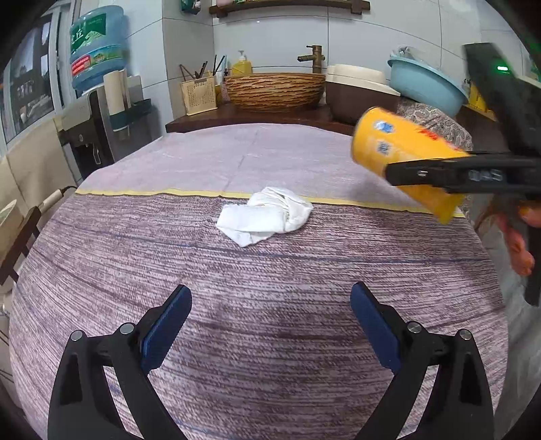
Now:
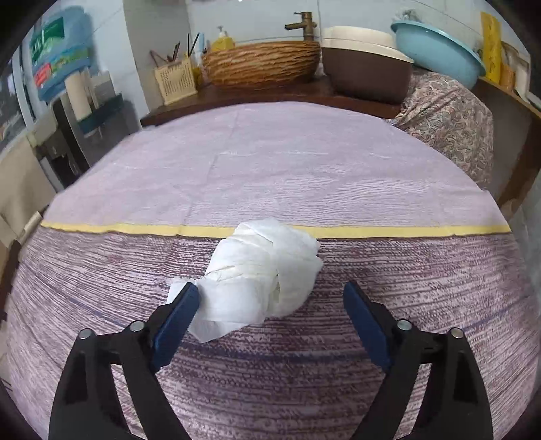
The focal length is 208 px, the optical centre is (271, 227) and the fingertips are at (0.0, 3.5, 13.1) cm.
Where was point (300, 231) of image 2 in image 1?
[299, 194]
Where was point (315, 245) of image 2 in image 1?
[308, 202]
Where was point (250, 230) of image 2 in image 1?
[271, 190]
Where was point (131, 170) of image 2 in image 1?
[172, 158]
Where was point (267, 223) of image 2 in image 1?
[280, 188]
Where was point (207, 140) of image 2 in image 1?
[233, 145]
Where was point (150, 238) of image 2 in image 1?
[198, 197]
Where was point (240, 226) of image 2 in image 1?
[265, 188]
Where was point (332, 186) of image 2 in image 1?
[321, 178]
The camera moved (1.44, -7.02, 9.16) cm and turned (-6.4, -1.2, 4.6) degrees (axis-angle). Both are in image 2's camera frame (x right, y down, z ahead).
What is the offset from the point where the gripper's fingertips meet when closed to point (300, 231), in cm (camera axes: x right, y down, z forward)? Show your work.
Match in image 1: (299, 194)
Lens distortion: small
Without the rotation = (299, 194) rotated by (6.4, 1.2, -4.6) degrees = (300, 167)
Disparity in y = 167 − 231 = -64 px
Pixels from centre = 167 − 227 = -60 px
Depth = (focal length × move down − pixels from centre × move ahead) ÷ disparity = (208 × (-7.02) − (-60) × 9.16) ÷ (-64) = (-1460.16 − (-549.6)) ÷ (-64) = -910.56 ÷ (-64) = 14.2 cm
Right of the camera = (x − centre x) × depth ÷ focal length = (300 − 271) × 14.2 ÷ 208 = 2.0 cm
Down from the camera = (y − centre y) × depth ÷ focal length = (231 − 227) × 14.2 ÷ 208 = 0.3 cm
Offset = (right, down, depth) − fingertips = (2.0, 0.3, 14.2) − (0.0, 3.5, 13.1) = (2.0, -3.2, 1.1) cm
If I closed now, would that point be between the fingertips? no
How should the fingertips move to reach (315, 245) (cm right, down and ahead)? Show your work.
Match in image 1: (308, 202)
Lens distortion: small
Without the rotation = (308, 202) rotated by (6.4, 1.2, -4.6) degrees = (310, 175)
Disparity in y = 175 − 245 = -70 px
Pixels from centre = 175 − 227 = -52 px
Depth = (focal length × move down − pixels from centre × move ahead) ÷ disparity = (208 × (-7.02) − (-52) × 9.16) ÷ (-70) = (-1460.16 − (-476.32)) ÷ (-70) = -983.84 ÷ (-70) = 14.1 cm
Right of the camera = (x − centre x) × depth ÷ focal length = (315 − 271) × 14.1 ÷ 208 = 3.0 cm
Down from the camera = (y − centre y) × depth ÷ focal length = (245 − 227) × 14.1 ÷ 208 = 1.2 cm
Offset = (right, down, depth) − fingertips = (3.0, 1.2, 14.1) − (0.0, 3.5, 13.1) = (3.0, -2.3, 1.0) cm
If I closed now, would that point be between the fingertips? no
